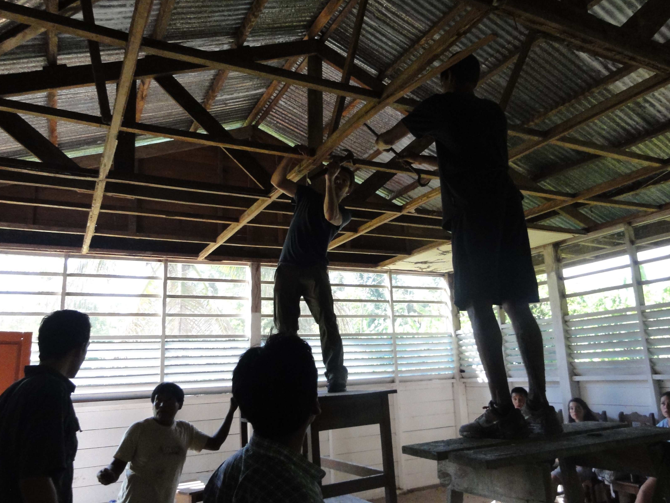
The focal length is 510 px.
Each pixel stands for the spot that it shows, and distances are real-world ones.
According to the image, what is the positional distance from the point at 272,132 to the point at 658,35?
4.70 metres

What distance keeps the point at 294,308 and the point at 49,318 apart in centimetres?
159

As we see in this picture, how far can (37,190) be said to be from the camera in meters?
6.07

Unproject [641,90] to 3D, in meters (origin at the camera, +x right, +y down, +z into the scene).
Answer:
(2.01, -1.06, 3.31)

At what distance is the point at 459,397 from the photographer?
8648 mm

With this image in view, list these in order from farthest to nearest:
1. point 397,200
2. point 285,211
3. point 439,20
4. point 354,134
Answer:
point 397,200
point 354,134
point 285,211
point 439,20

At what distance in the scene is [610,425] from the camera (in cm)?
209

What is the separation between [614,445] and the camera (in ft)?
5.53

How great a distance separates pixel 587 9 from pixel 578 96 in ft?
5.12

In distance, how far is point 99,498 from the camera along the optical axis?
19.7 feet

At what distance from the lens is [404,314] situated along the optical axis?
854 cm

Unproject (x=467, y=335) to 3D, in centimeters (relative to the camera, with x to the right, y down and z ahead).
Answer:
(228, 145, 876)

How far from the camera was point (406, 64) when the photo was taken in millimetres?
5074

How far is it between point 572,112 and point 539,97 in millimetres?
446

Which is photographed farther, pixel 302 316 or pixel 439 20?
pixel 302 316

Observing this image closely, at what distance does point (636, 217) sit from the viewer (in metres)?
6.26

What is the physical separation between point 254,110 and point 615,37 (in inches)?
187

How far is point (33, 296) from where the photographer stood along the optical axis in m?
6.27

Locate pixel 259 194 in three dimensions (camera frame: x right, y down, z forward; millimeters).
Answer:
(-725, -542, 4910)

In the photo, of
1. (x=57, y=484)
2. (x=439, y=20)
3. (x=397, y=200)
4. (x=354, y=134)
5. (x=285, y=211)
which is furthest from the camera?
(x=397, y=200)

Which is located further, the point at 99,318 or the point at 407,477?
the point at 407,477

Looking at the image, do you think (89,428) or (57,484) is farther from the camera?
(89,428)

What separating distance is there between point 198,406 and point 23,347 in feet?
7.25
